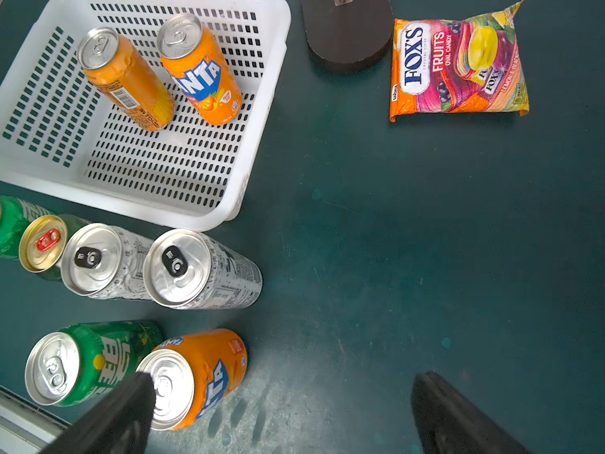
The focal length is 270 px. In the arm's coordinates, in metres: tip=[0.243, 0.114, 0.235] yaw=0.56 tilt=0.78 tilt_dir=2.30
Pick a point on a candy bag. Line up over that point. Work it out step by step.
Candy bag: at (455, 61)
Going straight down, the gripper lands at: (311, 347)
Error right in the picture ≈ 0.186 m
Error up in the picture ≈ 0.308 m
Picture right, in the arm's axes = (cos(yaw), sin(yaw)) = (cos(0.56), sin(0.56)) = (0.847, 0.531)
Picture up, in the arm's axes = (-sin(yaw), cos(yaw)) = (-0.531, 0.847)
Move = error right × picture right + error up × picture up = 0.186 × (0.847, 0.531) + 0.308 × (-0.531, 0.847) = (-0.006, 0.360) m
Goal = tip + move = (0.243, 0.114) + (-0.006, 0.360) = (0.237, 0.474) m
Length of the move = √((-0.006)² + 0.360²) = 0.360 m
Lined up already (within 0.02 m)? 0.360 ≥ 0.02, so no
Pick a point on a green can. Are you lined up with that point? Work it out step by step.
Green can: at (83, 358)
Going straight down, the gripper lands at: (311, 347)
Error right in the picture ≈ -0.190 m
Error up in the picture ≈ -0.006 m
Picture right, in the arm's axes = (cos(yaw), sin(yaw)) = (cos(0.56), sin(0.56)) = (0.847, 0.531)
Picture up, in the arm's axes = (-sin(yaw), cos(yaw)) = (-0.531, 0.847)
Move = error right × picture right + error up × picture up = -0.190 × (0.847, 0.531) + (-0.006) × (-0.531, 0.847) = (-0.158, -0.106) m
Goal = tip + move = (0.243, 0.114) + (-0.158, -0.106) = (0.085, 0.008) m
Length of the move = √((-0.158)² + (-0.106)²) = 0.190 m
Lined up (within 0.02 m)? 0.190 ≥ 0.02, so no
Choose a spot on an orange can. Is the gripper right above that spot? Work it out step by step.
Orange can: at (196, 365)
Going straight down, the gripper lands at: (311, 347)
Error right in the picture ≈ -0.086 m
Error up in the picture ≈ -0.007 m
Picture right, in the arm's axes = (cos(yaw), sin(yaw)) = (cos(0.56), sin(0.56)) = (0.847, 0.531)
Picture up, in the arm's axes = (-sin(yaw), cos(yaw)) = (-0.531, 0.847)
Move = error right × picture right + error up × picture up = -0.086 × (0.847, 0.531) + (-0.007) × (-0.531, 0.847) = (-0.069, -0.052) m
Goal = tip + move = (0.243, 0.114) + (-0.069, -0.052) = (0.174, 0.062) m
Length of the move = √((-0.069)² + (-0.052)²) = 0.086 m
Lined up (within 0.02 m)? 0.086 ≥ 0.02, so no
